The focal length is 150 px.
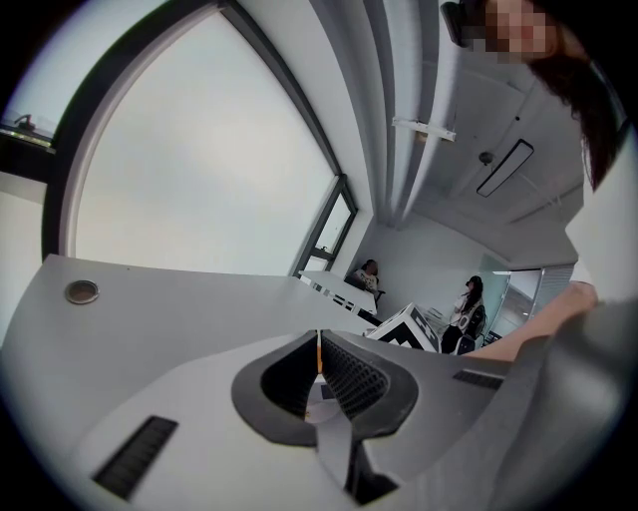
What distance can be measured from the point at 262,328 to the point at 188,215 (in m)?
0.620

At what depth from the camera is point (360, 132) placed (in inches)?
30.90

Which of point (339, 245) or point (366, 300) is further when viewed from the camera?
point (339, 245)

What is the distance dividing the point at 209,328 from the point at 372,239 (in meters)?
2.997

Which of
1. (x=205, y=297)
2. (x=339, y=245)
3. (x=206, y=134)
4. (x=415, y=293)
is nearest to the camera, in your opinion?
(x=205, y=297)

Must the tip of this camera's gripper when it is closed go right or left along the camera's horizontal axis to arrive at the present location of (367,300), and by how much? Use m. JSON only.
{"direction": "right", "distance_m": 0.353}

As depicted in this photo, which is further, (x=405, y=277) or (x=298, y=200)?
(x=405, y=277)

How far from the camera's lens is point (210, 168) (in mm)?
520

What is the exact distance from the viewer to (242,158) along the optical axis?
24.47 inches

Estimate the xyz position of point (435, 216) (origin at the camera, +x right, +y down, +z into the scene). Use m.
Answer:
(2.265, -0.790, 2.473)

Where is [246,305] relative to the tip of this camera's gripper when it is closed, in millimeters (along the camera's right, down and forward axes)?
(-186, 68, 228)

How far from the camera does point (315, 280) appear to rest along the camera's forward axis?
1035mm

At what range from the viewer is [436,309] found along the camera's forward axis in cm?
230.1

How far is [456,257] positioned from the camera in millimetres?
2257

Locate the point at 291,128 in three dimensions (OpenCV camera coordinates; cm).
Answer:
(-17.0, -78.3, 74.7)

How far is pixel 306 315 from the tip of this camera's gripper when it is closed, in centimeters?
35.0

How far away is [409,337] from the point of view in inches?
5.00

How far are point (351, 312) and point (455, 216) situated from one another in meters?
3.200

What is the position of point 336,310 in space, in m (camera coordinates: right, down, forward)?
(0.069, 0.222, 0.588)

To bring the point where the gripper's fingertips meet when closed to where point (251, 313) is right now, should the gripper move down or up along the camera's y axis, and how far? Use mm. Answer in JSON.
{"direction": "down", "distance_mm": 79}

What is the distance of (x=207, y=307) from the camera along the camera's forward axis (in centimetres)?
25.4

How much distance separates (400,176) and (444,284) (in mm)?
2275

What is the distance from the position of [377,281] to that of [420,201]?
1.853 metres

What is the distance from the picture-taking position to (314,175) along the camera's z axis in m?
1.140

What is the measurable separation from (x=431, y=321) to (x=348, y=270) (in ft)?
5.491

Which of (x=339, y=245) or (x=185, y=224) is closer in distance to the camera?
(x=185, y=224)

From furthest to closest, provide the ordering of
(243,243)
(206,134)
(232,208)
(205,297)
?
(243,243) → (232,208) → (206,134) → (205,297)
